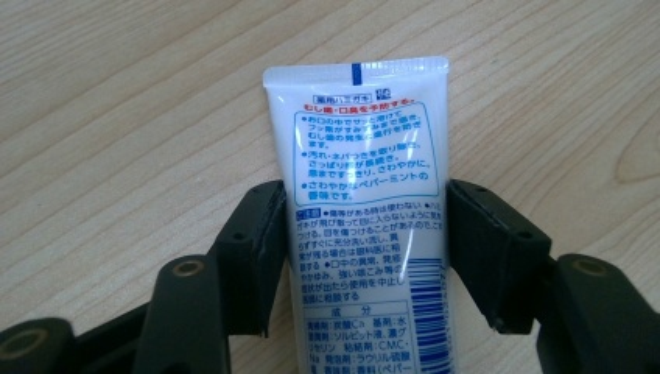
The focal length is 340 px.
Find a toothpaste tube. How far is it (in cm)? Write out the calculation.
Position in the image: (358, 112)
Opposite edges: (288, 218), (444, 214)
Size in pixels = sqrt((444 - 288)^2 + (218 - 214)^2) = 156 px
Actual size: about 4.0 cm
Distance from the camera = focal length * actual size / size in pixels = 340 * 4.0 / 156 = 8.7 cm
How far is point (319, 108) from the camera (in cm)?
9.3
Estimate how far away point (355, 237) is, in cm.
8.4
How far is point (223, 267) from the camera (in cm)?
6.8
